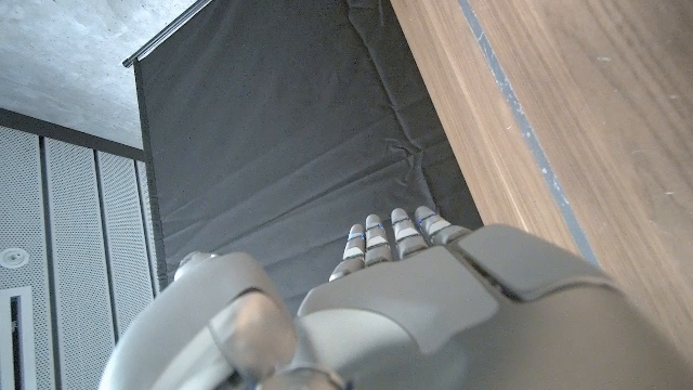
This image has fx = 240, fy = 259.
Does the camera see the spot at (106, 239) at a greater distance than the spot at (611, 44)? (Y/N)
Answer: Y
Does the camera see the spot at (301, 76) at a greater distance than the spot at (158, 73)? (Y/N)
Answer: N
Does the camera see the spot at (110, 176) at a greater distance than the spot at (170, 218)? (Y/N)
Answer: Y
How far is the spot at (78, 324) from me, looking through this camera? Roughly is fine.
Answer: 102 cm
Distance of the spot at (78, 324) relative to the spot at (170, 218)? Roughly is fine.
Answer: 81 cm
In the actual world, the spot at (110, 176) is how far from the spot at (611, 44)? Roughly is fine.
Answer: 176 cm
